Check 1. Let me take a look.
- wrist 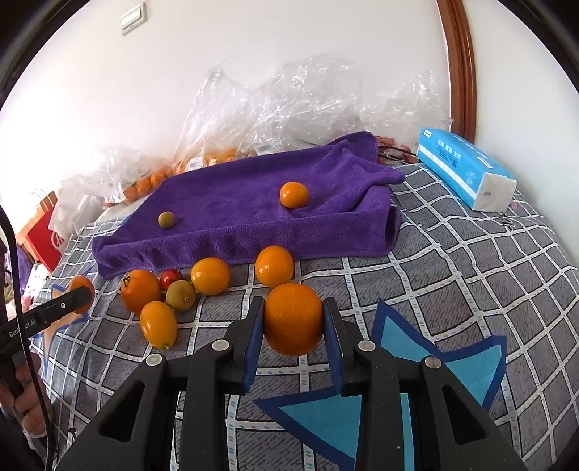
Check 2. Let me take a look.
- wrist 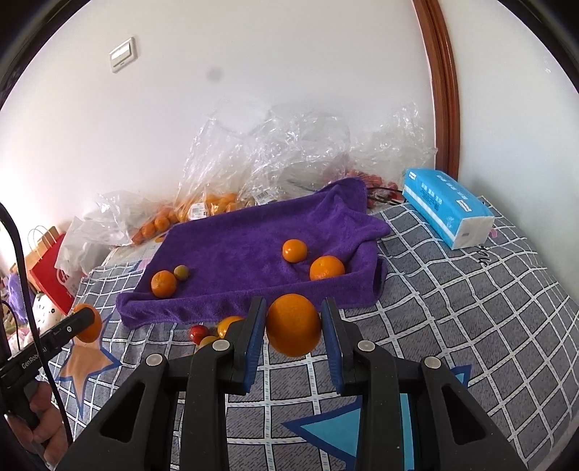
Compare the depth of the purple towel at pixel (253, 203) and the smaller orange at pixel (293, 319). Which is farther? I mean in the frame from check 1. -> the purple towel
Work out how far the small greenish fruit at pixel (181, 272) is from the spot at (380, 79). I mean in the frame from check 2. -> 59.0 cm
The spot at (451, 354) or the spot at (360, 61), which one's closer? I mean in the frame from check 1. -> the spot at (451, 354)
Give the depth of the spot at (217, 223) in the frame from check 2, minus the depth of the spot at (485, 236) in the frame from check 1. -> 23.6 cm
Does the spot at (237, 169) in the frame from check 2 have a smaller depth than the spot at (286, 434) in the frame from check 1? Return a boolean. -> false
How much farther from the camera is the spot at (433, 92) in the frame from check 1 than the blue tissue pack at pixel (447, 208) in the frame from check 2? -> 5.1 cm
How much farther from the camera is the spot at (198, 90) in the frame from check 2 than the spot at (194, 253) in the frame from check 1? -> 19.6 cm
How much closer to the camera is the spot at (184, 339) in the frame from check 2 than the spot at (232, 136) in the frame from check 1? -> 17.5 cm
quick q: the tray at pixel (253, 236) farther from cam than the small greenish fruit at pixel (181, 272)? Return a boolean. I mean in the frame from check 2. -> true
